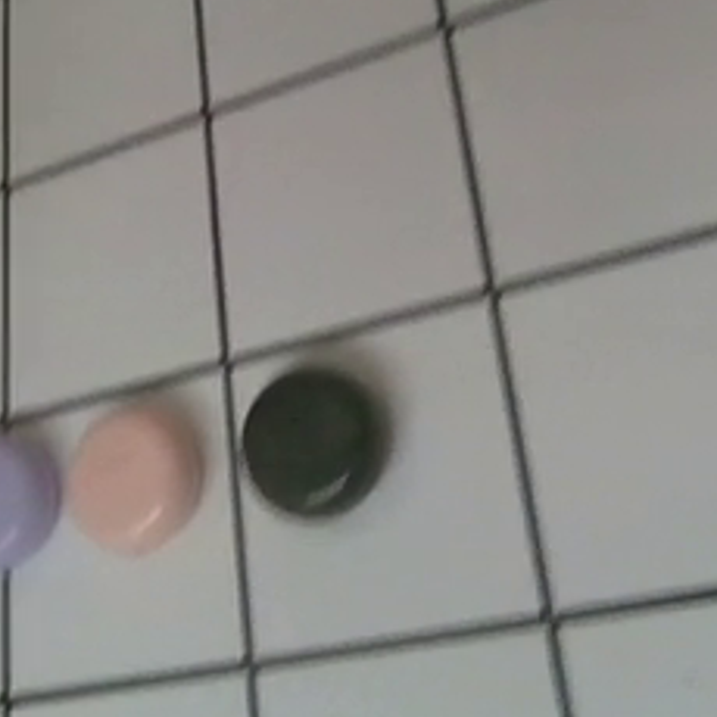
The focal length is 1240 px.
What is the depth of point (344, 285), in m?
0.421
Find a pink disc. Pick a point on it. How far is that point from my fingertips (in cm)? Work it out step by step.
Where the fingertips would meet: at (325, 641), depth: about 9.3 cm
Pink disc: at (135, 472), depth: about 41.3 cm
Forward = object depth - fingertip depth = 41.3 - 9.3 = 32.0 cm
Right of the fingertips: about -5.7 cm
Down from the fingertips: about 6.1 cm
Straight-line distance = sqrt(forward^2 + right^2 + down^2) = sqrt(32.0^2 + (-5.7)^2 + 6.1^2) = 33.1 cm
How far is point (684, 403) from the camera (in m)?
0.353
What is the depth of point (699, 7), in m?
0.393
